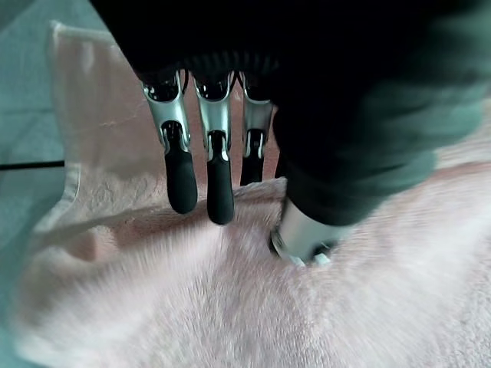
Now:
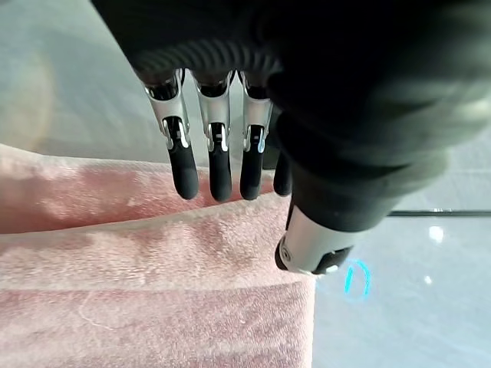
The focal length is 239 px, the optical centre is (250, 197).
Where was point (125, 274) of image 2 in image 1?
hidden
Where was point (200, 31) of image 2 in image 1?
on the gripper
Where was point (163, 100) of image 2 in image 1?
on the gripper
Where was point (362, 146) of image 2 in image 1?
on the gripper
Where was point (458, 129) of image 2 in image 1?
on the gripper
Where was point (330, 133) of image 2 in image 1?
on the gripper
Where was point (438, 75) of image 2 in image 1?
on the gripper
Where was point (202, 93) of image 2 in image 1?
on the gripper
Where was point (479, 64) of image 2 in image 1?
on the gripper
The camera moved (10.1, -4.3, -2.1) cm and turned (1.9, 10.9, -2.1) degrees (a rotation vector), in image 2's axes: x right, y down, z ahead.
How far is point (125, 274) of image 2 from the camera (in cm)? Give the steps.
Match in image 1: hidden, so can't triangulate
Estimated depth ≈ 18.1 cm
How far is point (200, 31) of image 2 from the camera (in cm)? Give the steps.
Match in image 1: it moves with the camera, so can't triangulate
Estimated depth ≈ 6.0 cm
